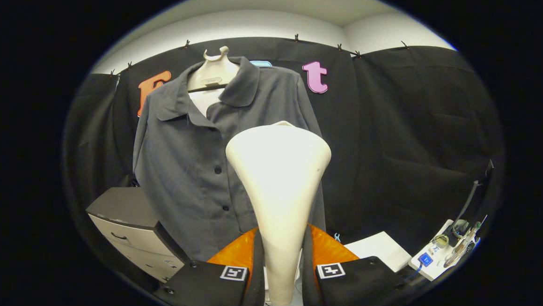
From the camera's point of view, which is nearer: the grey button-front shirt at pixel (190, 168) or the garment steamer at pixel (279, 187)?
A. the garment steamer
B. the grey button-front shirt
A

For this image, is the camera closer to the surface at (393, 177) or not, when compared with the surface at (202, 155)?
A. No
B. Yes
A

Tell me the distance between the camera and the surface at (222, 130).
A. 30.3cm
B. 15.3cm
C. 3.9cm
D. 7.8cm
A

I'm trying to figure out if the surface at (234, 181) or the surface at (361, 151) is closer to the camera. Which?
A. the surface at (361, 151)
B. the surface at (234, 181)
B

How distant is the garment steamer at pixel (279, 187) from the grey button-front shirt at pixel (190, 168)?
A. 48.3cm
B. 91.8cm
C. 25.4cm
C

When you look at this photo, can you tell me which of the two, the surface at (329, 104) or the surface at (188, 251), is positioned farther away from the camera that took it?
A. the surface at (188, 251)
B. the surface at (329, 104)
B

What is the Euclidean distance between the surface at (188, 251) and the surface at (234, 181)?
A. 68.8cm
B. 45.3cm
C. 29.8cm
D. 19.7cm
C

